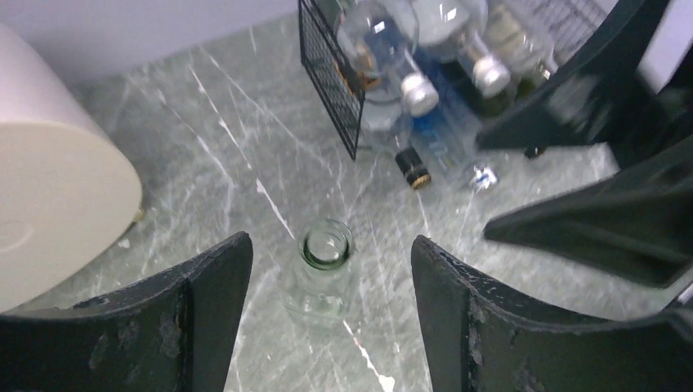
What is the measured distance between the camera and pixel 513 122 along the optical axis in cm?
21.5

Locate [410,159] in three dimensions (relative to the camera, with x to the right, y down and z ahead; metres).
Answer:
(0.081, -0.048, 0.441)

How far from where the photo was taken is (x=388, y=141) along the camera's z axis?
46.6 cm

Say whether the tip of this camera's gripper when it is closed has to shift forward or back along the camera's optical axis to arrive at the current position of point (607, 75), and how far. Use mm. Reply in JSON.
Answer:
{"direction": "forward", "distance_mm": 36}

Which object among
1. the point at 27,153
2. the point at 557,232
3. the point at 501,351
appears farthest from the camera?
the point at 27,153

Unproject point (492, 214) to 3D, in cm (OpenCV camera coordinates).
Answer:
(20.5, 2.3, 49.2)

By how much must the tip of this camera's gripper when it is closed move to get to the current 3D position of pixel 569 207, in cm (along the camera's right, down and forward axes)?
(10.4, -1.4, 0.4)

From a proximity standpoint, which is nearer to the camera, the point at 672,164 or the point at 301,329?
the point at 672,164

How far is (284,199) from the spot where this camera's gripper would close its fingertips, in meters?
0.332

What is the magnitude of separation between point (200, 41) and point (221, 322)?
1.922 ft

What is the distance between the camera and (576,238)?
0.535ft

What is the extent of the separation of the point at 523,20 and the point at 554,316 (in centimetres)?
47.0

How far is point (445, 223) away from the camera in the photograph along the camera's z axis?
479 mm

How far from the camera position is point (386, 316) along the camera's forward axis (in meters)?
0.421

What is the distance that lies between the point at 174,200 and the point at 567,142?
0.436 m

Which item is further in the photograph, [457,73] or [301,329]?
[457,73]

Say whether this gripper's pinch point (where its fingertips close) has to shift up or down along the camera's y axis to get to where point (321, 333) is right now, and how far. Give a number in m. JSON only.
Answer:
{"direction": "down", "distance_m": 0.139}

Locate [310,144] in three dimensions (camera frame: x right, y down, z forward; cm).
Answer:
(-5.1, -7.8, 51.3)

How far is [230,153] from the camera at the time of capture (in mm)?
495

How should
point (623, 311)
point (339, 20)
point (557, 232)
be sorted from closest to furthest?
point (557, 232), point (339, 20), point (623, 311)

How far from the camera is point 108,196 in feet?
1.139

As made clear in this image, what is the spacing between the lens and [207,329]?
0.321ft

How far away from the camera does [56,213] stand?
0.315 m

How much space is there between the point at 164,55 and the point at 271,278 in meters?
0.402

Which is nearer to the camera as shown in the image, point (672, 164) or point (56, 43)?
point (672, 164)

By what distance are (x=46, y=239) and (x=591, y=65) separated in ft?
1.469

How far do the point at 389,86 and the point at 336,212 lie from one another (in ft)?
0.570
